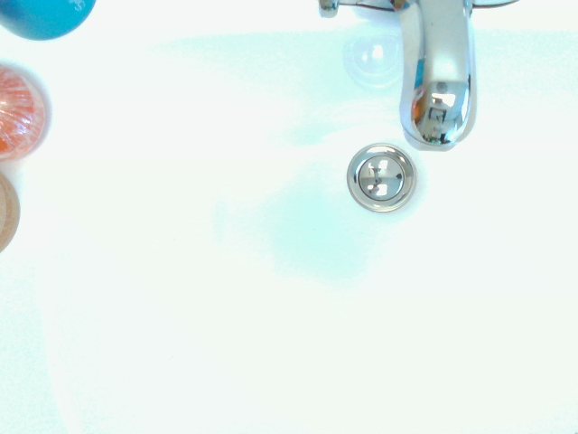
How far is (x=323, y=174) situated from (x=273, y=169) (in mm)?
45

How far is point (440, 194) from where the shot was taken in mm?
467

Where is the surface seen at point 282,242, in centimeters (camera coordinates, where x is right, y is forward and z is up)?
(-0.7, 47.5, -2.7)

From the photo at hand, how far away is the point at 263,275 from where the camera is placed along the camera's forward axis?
473mm

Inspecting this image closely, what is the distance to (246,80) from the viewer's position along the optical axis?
489 millimetres

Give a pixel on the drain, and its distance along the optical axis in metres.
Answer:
(382, 177), 0.470 metres

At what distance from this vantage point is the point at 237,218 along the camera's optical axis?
479mm

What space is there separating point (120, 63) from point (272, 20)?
5.57 inches

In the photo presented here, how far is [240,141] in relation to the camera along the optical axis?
1.592 feet

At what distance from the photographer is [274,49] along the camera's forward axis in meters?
0.490

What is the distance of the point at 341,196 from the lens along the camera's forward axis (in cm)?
47.6

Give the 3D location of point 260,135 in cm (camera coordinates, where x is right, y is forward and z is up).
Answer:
(-2.6, 48.5, 6.8)

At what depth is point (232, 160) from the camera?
484 millimetres

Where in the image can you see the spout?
[437,85]

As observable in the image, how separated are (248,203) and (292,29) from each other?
0.160 m

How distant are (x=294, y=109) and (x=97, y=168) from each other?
0.183 metres
